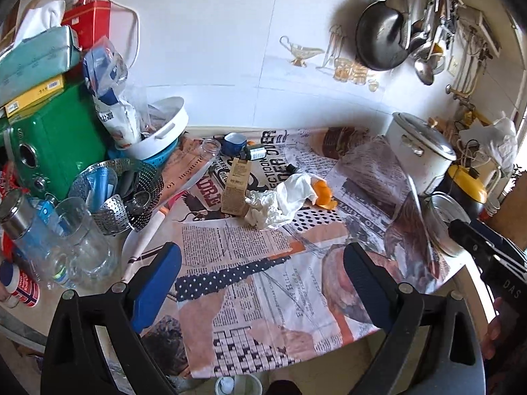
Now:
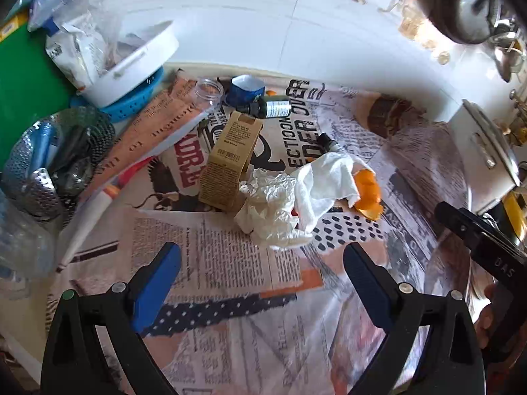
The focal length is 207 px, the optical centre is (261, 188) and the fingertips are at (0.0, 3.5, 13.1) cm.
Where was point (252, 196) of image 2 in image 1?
[253, 204]
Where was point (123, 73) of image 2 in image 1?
[162, 137]
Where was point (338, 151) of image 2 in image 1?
[300, 173]
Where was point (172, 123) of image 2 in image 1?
[190, 169]
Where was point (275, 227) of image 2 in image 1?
[269, 215]
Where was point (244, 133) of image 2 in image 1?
[243, 169]
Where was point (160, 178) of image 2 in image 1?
[192, 203]
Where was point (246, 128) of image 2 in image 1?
[243, 166]
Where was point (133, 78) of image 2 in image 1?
[168, 141]
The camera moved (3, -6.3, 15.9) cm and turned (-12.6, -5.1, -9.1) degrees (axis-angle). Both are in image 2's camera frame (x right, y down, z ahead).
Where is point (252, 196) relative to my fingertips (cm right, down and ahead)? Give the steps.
In image 1: (253, 204)
Lens distortion: small
With the camera's turn undone = (253, 204) rotated by (12.6, 5.1, 9.1) degrees = (273, 158)
Parallax in y = 158 - 196 = -38 px
Pixels from centre = 158 - 188 = -30 px
Depth = (focal length * move down - pixels from centre * move ahead) / parallax = (207 * (-6.3) - (-30) * 15.9) / (-38) = (-1304.1 - (-477)) / (-38) = -827.1 / (-38) = 21.8 cm
Right of the camera = (x - centre x) * depth / focal length = (252 - 261) * 21.8 / 207 = -0.9 cm
Down from the camera = (y - centre y) * depth / focal length = (196 - 188) * 21.8 / 207 = 0.8 cm
From the fingertips = (right, down, depth) - fingertips = (-0.9, 0.8, 21.8) - (0.0, 3.5, 13.1) = (-0.9, -2.7, 8.7) cm
Is that point where the fingertips would close? no
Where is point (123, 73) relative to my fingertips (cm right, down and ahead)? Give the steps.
In image 1: (162, 137)
Lens distortion: too large to triangulate
Depth by eye: about 17.8 cm
Right of the camera: about -16.6 cm
Down from the camera: about -13.7 cm
From the fingertips = (right, down, depth) - fingertips = (-16.6, -13.7, 17.8) - (0.0, 3.5, 13.1) = (-16.6, -17.2, 4.7) cm
Is that point where the fingertips would close? no
